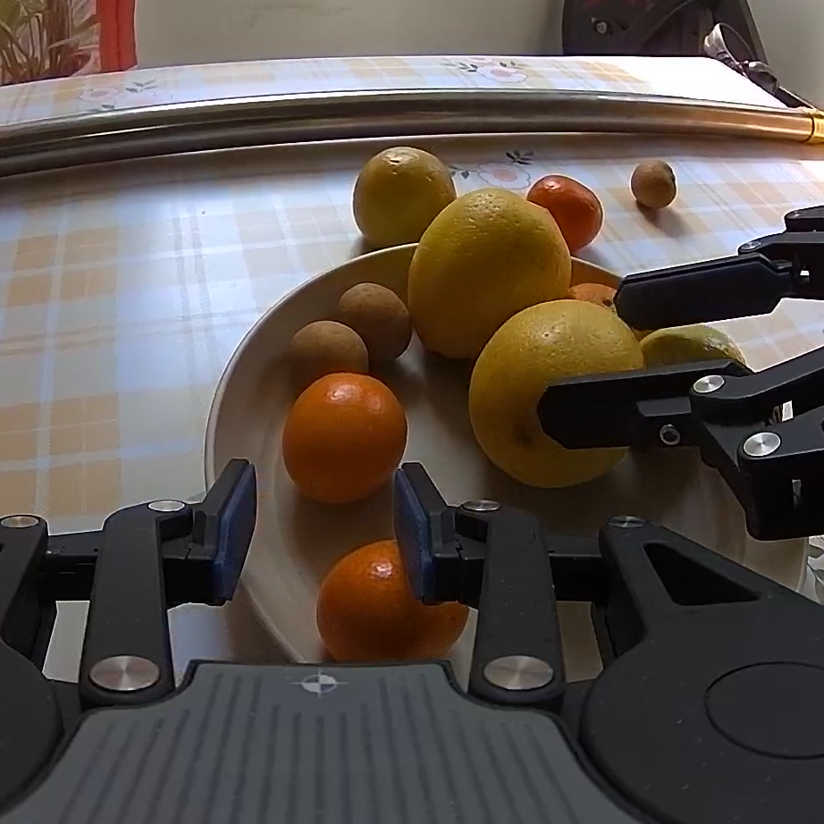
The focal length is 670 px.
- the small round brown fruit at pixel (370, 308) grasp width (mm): 19
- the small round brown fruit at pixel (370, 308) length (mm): 29
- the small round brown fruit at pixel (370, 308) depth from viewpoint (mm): 231
